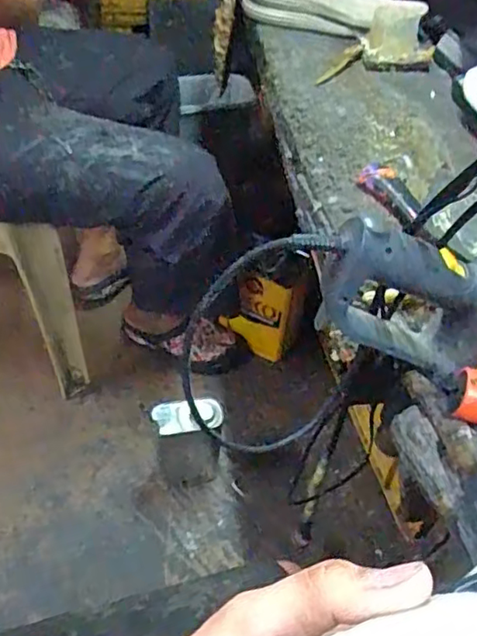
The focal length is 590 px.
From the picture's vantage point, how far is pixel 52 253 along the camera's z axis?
955mm

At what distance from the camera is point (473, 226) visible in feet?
2.08

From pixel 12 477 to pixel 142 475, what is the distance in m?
0.23

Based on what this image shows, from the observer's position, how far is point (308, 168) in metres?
0.72

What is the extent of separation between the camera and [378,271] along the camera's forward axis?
0.42 meters

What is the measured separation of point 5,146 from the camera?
81.5 centimetres

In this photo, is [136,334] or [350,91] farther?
[136,334]

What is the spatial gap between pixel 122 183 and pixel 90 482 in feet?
1.81

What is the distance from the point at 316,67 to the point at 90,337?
0.74m

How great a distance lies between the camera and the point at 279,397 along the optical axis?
1.22 meters

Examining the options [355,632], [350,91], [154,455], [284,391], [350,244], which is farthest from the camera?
[284,391]

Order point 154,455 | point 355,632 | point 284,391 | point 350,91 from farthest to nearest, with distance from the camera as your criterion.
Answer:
point 284,391 → point 154,455 → point 350,91 → point 355,632

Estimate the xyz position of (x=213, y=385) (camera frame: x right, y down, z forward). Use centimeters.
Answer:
(-5.1, 14.1, 124.0)

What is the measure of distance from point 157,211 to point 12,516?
1.953 feet

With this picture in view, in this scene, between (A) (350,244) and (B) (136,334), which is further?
(B) (136,334)

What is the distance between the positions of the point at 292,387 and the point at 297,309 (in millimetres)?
166

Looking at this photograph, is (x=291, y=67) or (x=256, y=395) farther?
(x=256, y=395)

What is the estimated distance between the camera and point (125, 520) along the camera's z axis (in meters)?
1.03

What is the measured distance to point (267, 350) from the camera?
1236 millimetres

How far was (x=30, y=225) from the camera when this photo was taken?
900mm

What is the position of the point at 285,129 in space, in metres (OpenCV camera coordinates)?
(0.061, -0.245, 0.780)

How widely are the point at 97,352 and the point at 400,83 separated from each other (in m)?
0.81

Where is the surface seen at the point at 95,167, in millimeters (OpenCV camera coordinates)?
(-196, -206, 832)
